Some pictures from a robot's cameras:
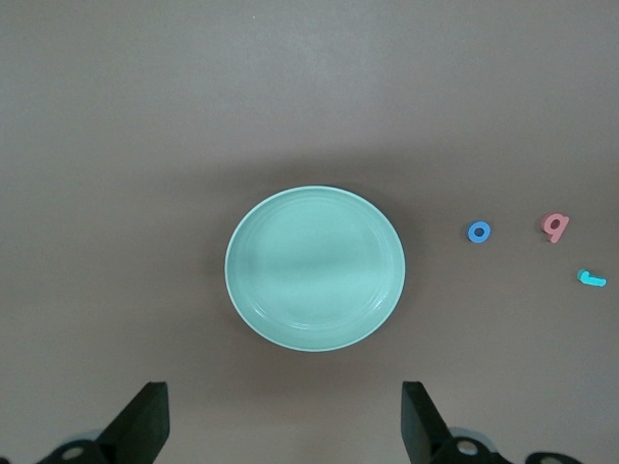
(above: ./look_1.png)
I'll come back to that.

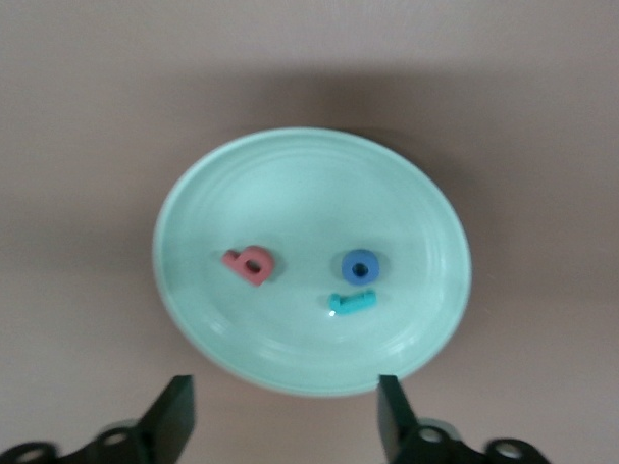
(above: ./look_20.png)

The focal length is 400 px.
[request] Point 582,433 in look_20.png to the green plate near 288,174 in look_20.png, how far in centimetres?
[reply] 32.4 centimeters
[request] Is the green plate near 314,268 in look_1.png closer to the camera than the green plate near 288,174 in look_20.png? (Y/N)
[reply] N
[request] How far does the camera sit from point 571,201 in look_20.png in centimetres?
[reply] 23.6 centimeters
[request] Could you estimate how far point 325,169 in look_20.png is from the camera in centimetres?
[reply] 23.8 centimeters
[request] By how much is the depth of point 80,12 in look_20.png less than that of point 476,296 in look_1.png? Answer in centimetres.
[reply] 25.3 centimeters
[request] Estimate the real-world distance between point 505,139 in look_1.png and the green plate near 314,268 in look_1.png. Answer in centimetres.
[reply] 24.9 centimeters
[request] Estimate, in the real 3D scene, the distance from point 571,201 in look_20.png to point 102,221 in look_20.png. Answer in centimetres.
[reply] 30.6 centimeters
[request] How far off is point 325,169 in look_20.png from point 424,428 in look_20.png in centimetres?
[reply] 15.8 centimeters
